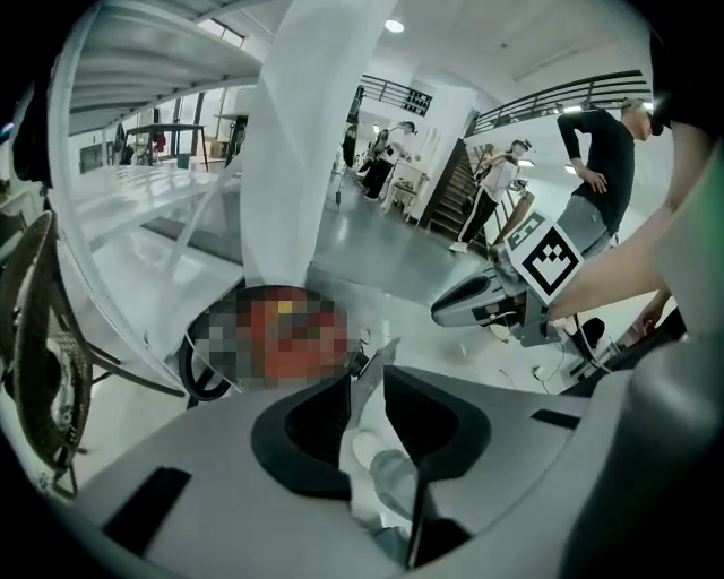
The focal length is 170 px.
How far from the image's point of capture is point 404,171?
2.08m

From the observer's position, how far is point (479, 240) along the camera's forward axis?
2436 mm

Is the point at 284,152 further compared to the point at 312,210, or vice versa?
the point at 312,210

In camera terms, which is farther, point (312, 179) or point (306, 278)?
point (306, 278)

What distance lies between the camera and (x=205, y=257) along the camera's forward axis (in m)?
0.69

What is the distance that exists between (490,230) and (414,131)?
6.785 ft

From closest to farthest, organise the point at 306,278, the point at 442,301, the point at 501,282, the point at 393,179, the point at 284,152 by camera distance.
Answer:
1. the point at 501,282
2. the point at 442,301
3. the point at 284,152
4. the point at 306,278
5. the point at 393,179

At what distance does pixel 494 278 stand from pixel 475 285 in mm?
36

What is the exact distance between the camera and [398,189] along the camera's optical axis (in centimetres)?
214.5

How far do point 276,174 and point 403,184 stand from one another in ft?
7.31

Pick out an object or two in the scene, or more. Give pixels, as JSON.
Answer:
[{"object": "vacuum cleaner", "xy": [322, 328]}]

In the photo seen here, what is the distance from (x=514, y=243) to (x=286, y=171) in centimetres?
51.7

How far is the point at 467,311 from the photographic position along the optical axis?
0.19 metres

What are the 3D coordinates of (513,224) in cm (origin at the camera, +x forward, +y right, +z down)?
(197.2, 219.4, -93.9)

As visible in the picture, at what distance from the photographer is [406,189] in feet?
6.99

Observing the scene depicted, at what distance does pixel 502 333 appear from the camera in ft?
2.67

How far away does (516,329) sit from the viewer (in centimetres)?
16.3

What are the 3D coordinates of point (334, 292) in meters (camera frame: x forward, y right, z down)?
(0.812, -0.144, 0.021)
